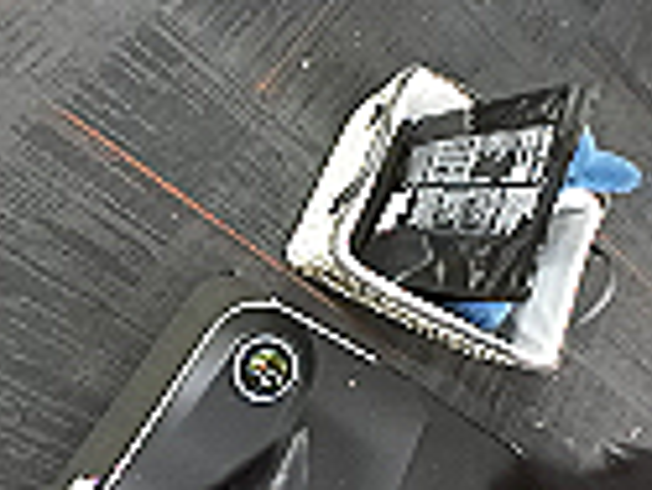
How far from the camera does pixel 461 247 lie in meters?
0.51

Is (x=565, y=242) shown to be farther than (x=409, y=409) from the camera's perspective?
Yes

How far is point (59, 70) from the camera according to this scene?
2.056 ft

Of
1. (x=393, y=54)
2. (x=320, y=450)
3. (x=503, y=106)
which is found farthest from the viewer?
(x=393, y=54)

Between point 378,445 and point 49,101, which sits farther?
point 49,101

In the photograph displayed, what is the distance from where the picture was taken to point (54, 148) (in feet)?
2.02

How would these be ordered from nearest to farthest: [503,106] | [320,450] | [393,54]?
[320,450]
[503,106]
[393,54]

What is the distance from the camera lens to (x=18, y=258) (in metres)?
0.59

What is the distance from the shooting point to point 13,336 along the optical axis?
57.8cm

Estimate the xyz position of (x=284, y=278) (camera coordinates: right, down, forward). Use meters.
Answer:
(-0.060, 0.051, 0.695)

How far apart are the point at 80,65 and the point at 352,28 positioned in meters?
0.40

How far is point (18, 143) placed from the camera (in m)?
0.60

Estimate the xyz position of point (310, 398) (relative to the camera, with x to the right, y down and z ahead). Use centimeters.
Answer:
(-1.3, 13.8, 41.6)

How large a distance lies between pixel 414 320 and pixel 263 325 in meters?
0.33

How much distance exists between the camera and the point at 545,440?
2.717 ft

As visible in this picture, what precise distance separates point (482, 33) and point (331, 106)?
35.9cm

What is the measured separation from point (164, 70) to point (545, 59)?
0.72m

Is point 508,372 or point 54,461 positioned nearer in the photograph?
point 54,461

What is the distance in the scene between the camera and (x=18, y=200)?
0.60 m

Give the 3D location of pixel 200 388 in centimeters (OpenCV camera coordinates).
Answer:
(-10.0, 11.6, 38.2)

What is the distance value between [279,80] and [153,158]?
8.67 inches

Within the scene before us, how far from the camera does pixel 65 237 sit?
0.61m

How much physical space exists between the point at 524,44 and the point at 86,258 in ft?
2.81
